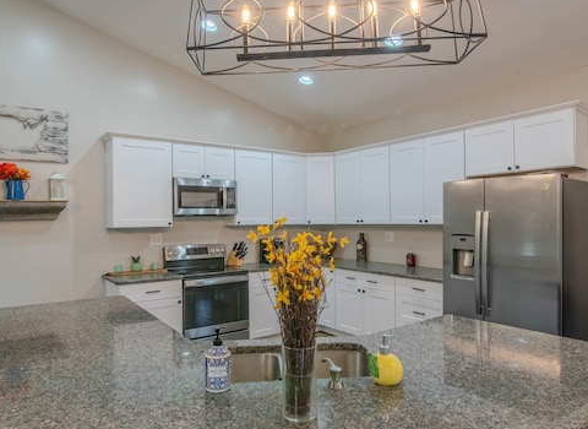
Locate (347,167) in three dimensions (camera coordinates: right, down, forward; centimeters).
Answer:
(67, -59, 494)

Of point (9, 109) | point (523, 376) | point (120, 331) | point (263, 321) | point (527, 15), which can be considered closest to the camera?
point (523, 376)

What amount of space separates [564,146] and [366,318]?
2417 mm

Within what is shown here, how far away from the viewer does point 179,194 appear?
13.6ft

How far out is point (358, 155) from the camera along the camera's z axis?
4.79m

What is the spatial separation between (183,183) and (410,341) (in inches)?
118

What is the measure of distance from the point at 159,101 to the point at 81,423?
3.89 metres

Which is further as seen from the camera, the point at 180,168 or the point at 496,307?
the point at 180,168

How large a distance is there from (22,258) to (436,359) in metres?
3.67

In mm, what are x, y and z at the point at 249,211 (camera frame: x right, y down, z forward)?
(-542, -38, 4708)

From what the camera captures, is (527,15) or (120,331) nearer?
(120,331)

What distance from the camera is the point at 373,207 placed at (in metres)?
4.62

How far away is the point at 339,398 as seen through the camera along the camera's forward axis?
49.9 inches

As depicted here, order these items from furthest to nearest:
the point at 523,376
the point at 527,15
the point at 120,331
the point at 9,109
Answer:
the point at 9,109
the point at 527,15
the point at 120,331
the point at 523,376

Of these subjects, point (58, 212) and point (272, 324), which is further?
point (272, 324)

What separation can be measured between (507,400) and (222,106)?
173 inches

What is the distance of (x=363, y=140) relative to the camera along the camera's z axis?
5.26 m

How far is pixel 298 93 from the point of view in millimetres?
4646

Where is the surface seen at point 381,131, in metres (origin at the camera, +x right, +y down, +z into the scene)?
(1.11, -1.06, 5.03)

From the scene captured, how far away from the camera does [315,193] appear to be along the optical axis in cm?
516

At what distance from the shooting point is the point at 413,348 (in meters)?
1.75

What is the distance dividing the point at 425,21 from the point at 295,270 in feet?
9.14

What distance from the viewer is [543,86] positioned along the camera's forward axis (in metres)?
3.58
